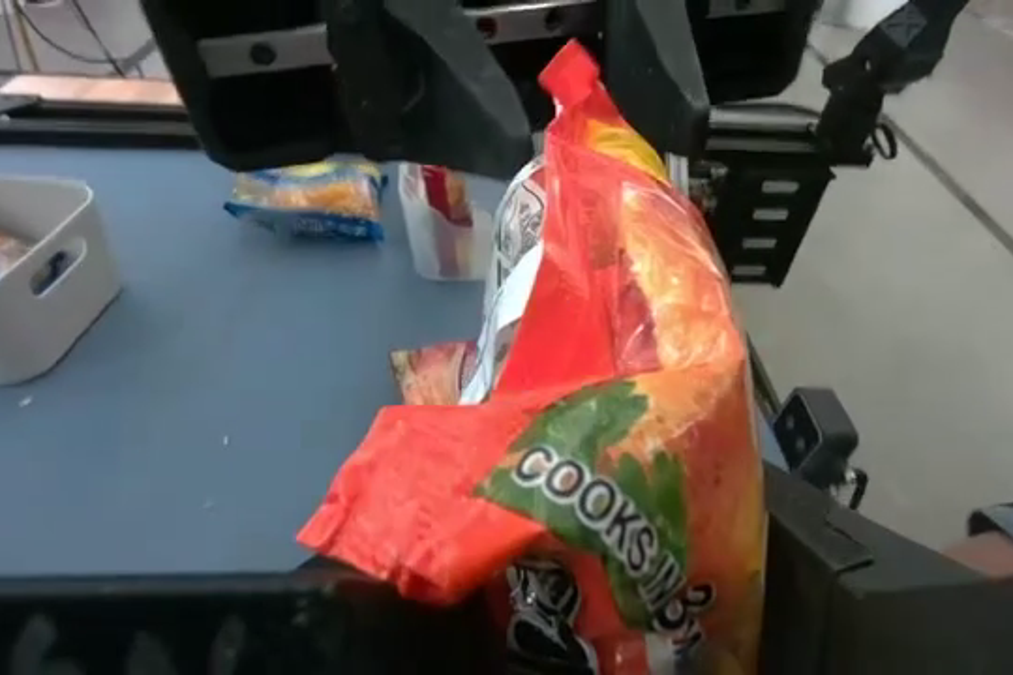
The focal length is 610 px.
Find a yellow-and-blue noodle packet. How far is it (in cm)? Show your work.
Location: (308, 199)
Opposite edges: (232, 195), (380, 200)
Apparent span = √((380 − 232)² + (200 − 195)²) = 148 px
Physical span ≈ 12.1 cm
Distance from the camera = focal length × physical span / apparent span = 610 × 12.1 / 148 = 49.9 cm
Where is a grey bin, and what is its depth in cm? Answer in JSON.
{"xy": [8, 329], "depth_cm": 37.8}
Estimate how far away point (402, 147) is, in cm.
15.8
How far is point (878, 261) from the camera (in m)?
1.958
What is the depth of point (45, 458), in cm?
36.7
